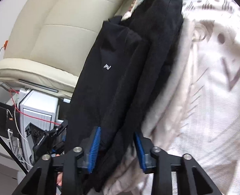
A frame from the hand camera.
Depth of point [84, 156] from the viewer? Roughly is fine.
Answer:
Approx. 7 cm.
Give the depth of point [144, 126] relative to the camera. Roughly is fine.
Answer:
Approx. 11 cm.
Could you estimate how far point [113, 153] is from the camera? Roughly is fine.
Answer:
Approx. 11 cm.
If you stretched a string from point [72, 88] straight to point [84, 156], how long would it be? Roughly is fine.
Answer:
Approx. 56 cm.
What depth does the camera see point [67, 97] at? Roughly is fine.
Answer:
Approx. 58 cm.
